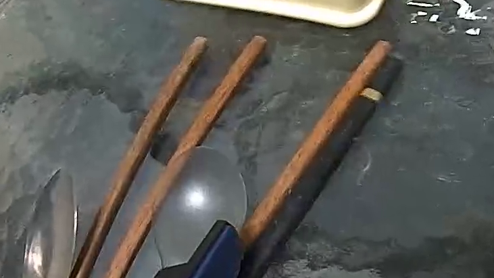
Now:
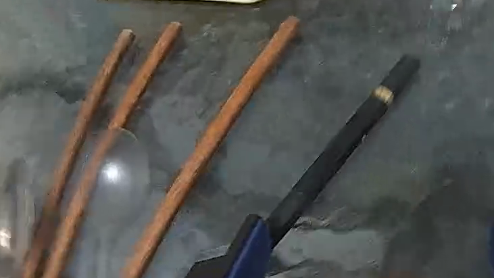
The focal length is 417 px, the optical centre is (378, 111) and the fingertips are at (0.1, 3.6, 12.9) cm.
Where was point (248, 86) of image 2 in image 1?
[337, 115]
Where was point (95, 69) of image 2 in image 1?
[156, 75]
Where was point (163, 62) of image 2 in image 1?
[244, 79]
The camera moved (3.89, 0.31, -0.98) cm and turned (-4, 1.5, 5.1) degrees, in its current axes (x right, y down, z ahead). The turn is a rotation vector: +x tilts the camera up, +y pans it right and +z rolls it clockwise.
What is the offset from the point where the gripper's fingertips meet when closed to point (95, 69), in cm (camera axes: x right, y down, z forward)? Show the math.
Same point in image 1: (156, 75)
Lens distortion: too large to triangulate
Depth by eye: about 18.1 cm
Right of the camera: about -14.8 cm
Down from the camera: about -2.2 cm
From the fingertips = (right, down, depth) - fingertips = (-14.8, -2.2, 18.1) - (0.1, 3.6, 12.9) = (-14.9, -5.8, 5.2) cm
Between the fingers? no
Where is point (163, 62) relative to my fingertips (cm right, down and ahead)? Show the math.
Same point in image 1: (244, 79)
Lens distortion: too large to triangulate
Depth by eye: about 17.9 cm
Right of the camera: about -10.2 cm
Down from the camera: about -2.3 cm
From the fingertips = (right, down, depth) - fingertips = (-10.2, -2.3, 17.9) - (0.1, 3.6, 12.9) = (-10.3, -5.9, 5.0) cm
Between the fingers? no
